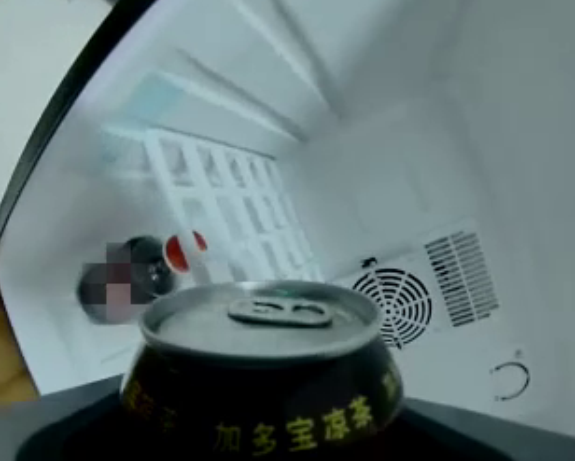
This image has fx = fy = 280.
> Say the depth of the point at (x=424, y=224).
26.6 cm
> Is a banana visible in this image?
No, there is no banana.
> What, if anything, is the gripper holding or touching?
A dark drink can.
> The point at (x=486, y=215) or the round fan grille at (x=392, y=303), which one's closer?
The point at (x=486, y=215)
> Say which is nearer to the lens: the point at (x=43, y=353) or the point at (x=448, y=348).
The point at (x=43, y=353)
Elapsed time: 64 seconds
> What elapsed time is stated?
64 seconds.
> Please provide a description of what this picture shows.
A dark drink can with yellow Chinese lettering is in the foreground of a white, refrigerator-like interior that contains a dark bottle with a red cap, a white rack, and a round fan grille beside a slotted vent.
